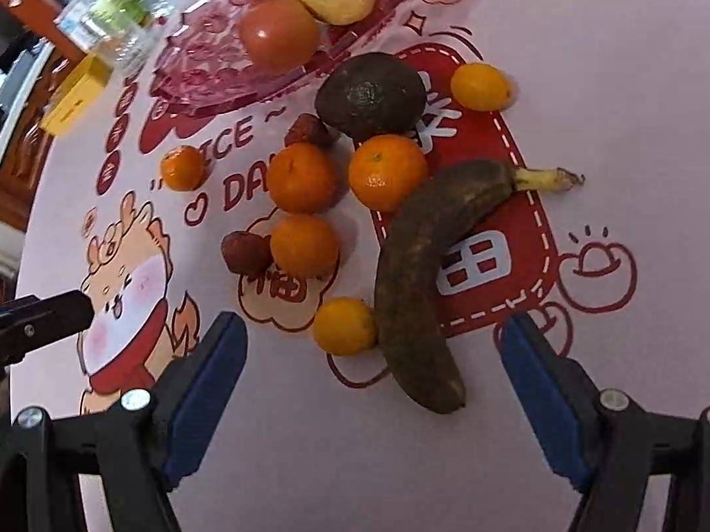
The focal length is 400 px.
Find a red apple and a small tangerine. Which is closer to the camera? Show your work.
Red apple: at (280, 29), depth ≈ 28.6 cm
Small tangerine: at (344, 326), depth ≈ 19.6 cm
Comparison: 19.6 < 28.6
Answer: small tangerine
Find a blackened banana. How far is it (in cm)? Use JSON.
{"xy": [422, 283], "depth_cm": 18.9}
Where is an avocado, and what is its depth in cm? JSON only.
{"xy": [373, 95], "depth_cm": 22.5}
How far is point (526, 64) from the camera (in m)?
0.245
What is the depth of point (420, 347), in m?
0.179
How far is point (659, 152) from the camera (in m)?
0.186
